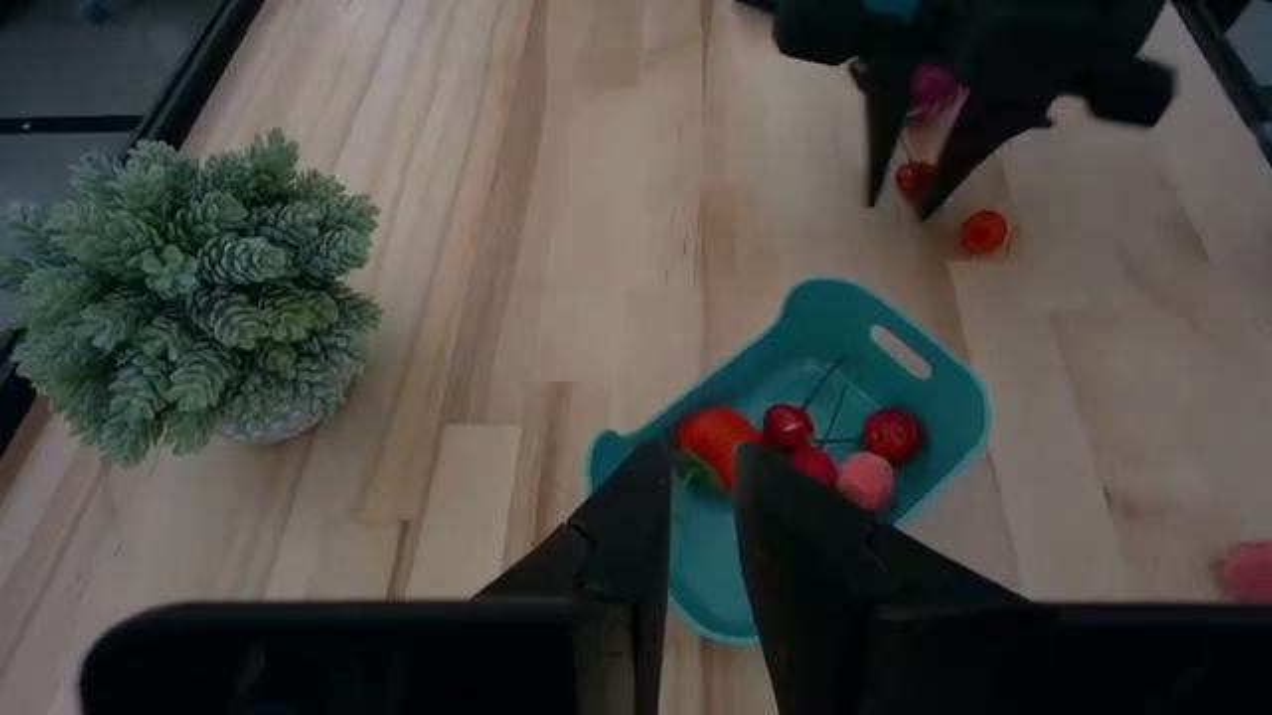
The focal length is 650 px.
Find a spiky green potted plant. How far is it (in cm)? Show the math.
Position in the image: (195, 324)
Endpoints: (174, 148), (216, 431)
Size in pixels = sqrt((216 - 174)^2 + (431 - 148)^2) = 286 px
True size: about 11.7 cm
Depth = focal length * true size / size in pixels = 650 * 11.7 / 286 = 26.6 cm
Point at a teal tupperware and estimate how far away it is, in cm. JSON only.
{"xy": [831, 320], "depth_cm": 31.7}
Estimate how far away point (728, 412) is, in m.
0.301
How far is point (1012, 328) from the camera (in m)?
0.340
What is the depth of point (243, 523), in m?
0.315
